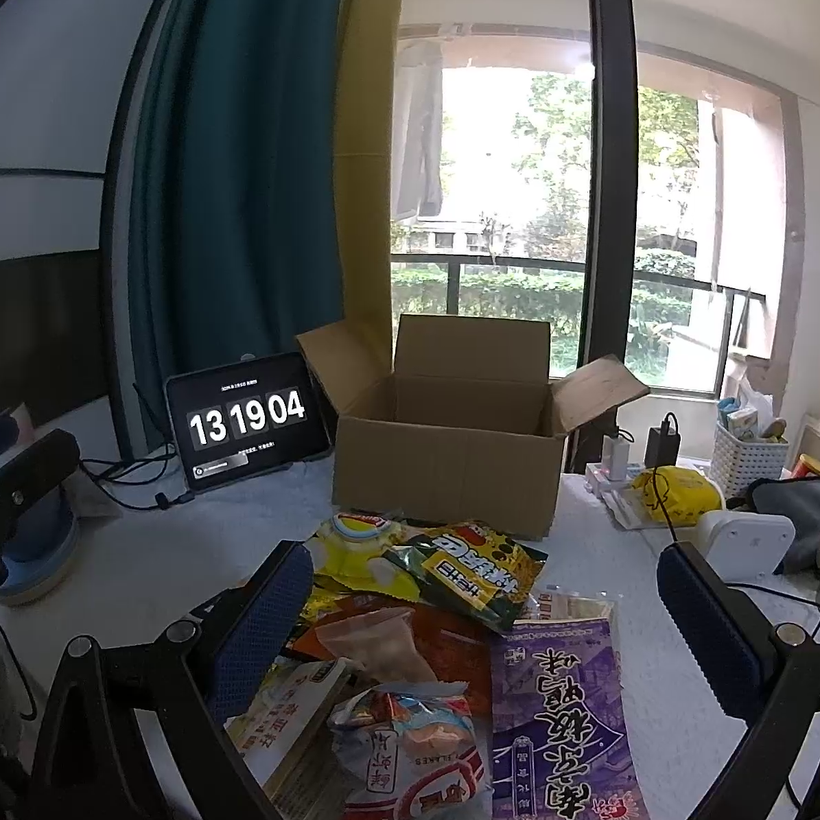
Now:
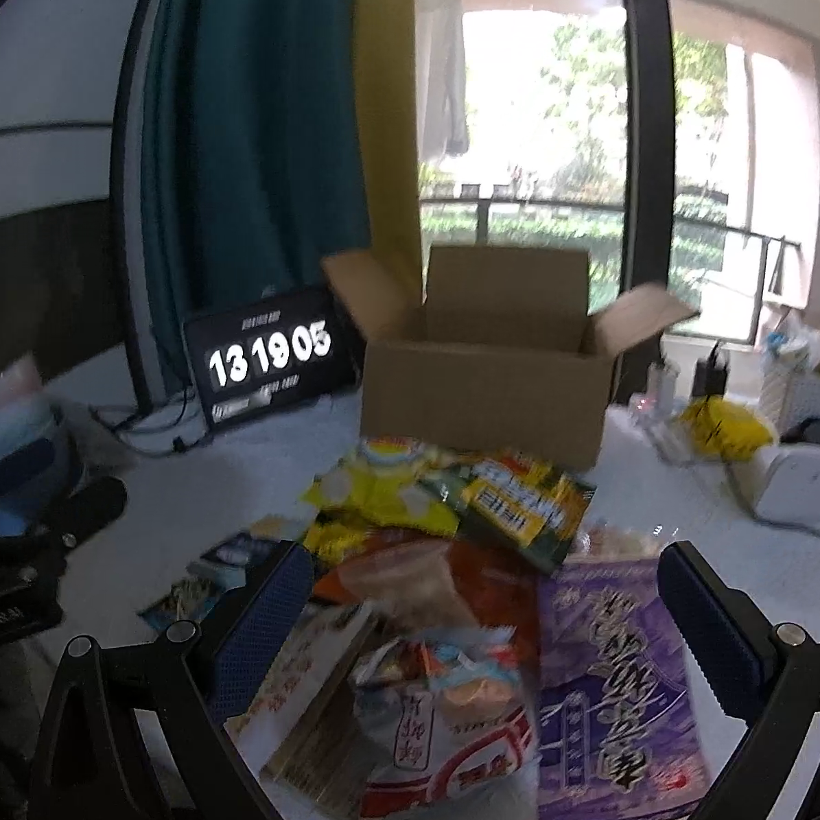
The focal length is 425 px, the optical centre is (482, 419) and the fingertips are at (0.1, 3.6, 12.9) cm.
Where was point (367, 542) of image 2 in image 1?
[340, 602]
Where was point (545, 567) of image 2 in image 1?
[498, 629]
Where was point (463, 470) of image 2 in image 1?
[424, 543]
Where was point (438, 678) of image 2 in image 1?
[401, 721]
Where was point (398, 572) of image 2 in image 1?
[367, 634]
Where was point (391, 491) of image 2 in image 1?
[361, 564]
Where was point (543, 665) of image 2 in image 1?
[494, 712]
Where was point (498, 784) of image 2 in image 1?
[456, 812]
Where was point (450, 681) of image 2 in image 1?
[411, 724]
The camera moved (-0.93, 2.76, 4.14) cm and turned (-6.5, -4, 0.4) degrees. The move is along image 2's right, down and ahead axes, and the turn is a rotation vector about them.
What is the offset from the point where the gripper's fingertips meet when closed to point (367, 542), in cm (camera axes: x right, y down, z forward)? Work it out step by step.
In image 1: (340, 602)
Lens distortion: too large to triangulate
Estimated depth ≈ 30.6 cm
Right of the camera ≈ -8.8 cm
Down from the camera ≈ 9.3 cm
Offset = (right, down, depth) − fingertips = (-8.8, 9.3, 30.6) − (0.1, 3.6, 12.9) = (-8.9, 5.7, 17.7) cm
If I closed now, would that point be between the fingertips? no
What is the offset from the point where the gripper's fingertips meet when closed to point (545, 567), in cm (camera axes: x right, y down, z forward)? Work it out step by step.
In image 1: (498, 629)
Lens distortion: too large to triangulate
Estimated depth ≈ 27.4 cm
Right of the camera ≈ 4.3 cm
Down from the camera ≈ 10.1 cm
Offset = (right, down, depth) − fingertips = (4.3, 10.1, 27.4) − (0.1, 3.6, 12.9) = (4.2, 6.5, 14.5) cm
If I closed now, would that point be between the fingertips? no
